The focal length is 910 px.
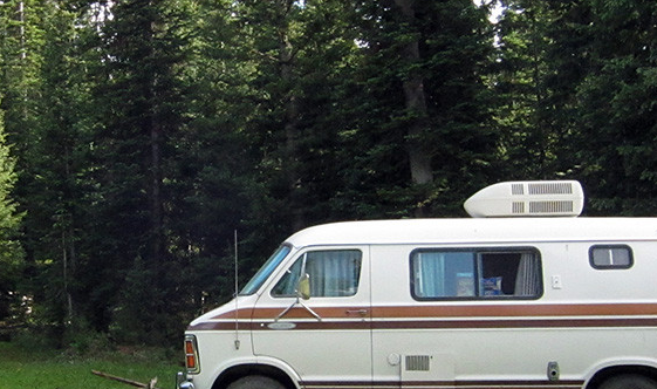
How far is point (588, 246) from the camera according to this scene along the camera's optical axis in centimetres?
1038

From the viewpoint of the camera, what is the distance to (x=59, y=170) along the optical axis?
117 feet

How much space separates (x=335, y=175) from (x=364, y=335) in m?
16.4

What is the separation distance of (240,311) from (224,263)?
18.2 m

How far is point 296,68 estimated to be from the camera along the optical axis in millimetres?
27480

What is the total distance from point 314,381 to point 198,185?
21.2m

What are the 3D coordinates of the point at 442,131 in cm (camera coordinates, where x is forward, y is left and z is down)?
(2159, -268, -148)

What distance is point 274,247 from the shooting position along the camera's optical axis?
27341 millimetres

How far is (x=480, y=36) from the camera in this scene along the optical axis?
22259 millimetres

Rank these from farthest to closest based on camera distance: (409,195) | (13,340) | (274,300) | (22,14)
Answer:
1. (22,14)
2. (13,340)
3. (409,195)
4. (274,300)

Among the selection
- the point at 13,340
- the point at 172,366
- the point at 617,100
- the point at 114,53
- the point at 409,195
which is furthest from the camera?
the point at 13,340

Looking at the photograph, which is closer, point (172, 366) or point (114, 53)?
point (172, 366)

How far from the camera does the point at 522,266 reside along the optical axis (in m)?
10.4

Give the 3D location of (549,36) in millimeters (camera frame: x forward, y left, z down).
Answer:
(22093, -5359, -3817)

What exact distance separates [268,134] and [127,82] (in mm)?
6001

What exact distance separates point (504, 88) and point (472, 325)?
13007mm

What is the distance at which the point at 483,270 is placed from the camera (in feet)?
34.2

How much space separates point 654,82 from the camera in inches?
637

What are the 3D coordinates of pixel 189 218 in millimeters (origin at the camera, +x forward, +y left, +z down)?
(31239, 4763, 816)

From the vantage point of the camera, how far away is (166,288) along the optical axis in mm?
30294

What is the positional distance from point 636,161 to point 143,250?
1919cm

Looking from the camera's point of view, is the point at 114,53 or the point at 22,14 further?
the point at 22,14
